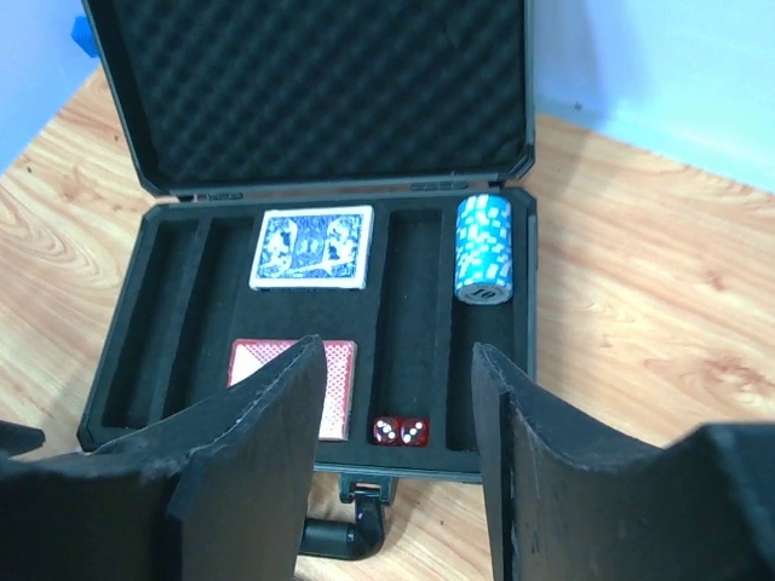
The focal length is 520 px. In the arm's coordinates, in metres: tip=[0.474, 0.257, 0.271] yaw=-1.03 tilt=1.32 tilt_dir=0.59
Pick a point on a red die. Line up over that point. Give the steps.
Red die: pixel (413, 435)
Where the gripper would land: (475, 456)
Error right in the picture ≈ -0.034 m
Error up in the picture ≈ 0.009 m
Picture right, in the arm's axes = (cos(yaw), sin(yaw)) = (cos(-1.03), sin(-1.03)) = (0.515, -0.857)
Picture up, in the arm's axes = (-sin(yaw), cos(yaw)) = (0.857, 0.515)
Move = error right × picture right + error up × picture up = -0.034 × (0.515, -0.857) + 0.009 × (0.857, 0.515) = (-0.010, 0.034) m
Goal = tip + move = (0.474, 0.257) + (-0.010, 0.034) = (0.464, 0.291) m
Distance to move = √((-0.010)² + 0.034²) = 0.035 m
Lined up already (within 0.02 m)? 0.035 ≥ 0.02, so no
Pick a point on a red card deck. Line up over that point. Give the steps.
Red card deck: pixel (253, 350)
Where the gripper would land: (475, 456)
Error right in the picture ≈ -0.147 m
Error up in the picture ≈ 0.068 m
Picture right, in the arm's axes = (cos(yaw), sin(yaw)) = (cos(-1.03), sin(-1.03)) = (0.515, -0.857)
Picture up, in the arm's axes = (-sin(yaw), cos(yaw)) = (0.857, 0.515)
Move = error right × picture right + error up × picture up = -0.147 × (0.515, -0.857) + 0.068 × (0.857, 0.515) = (-0.017, 0.161) m
Goal = tip + move = (0.474, 0.257) + (-0.017, 0.161) = (0.457, 0.418) m
Distance to move = √((-0.017)² + 0.161²) = 0.162 m
Lined up already (within 0.02 m)? 0.162 ≥ 0.02, so no
